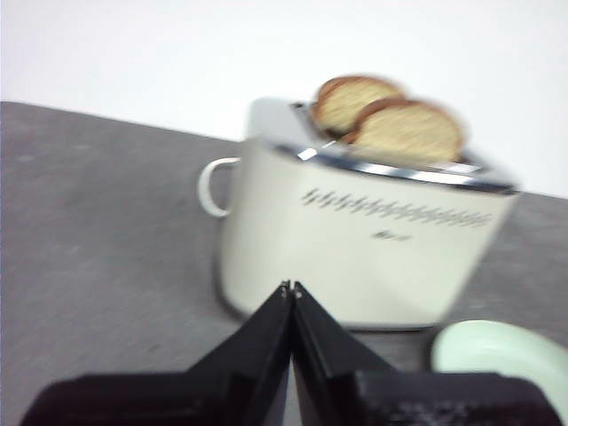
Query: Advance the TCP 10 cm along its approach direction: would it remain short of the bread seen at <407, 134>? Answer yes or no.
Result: yes
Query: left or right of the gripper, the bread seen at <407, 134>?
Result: right
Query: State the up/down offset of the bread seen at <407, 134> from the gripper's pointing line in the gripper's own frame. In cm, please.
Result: up by 1.6 cm
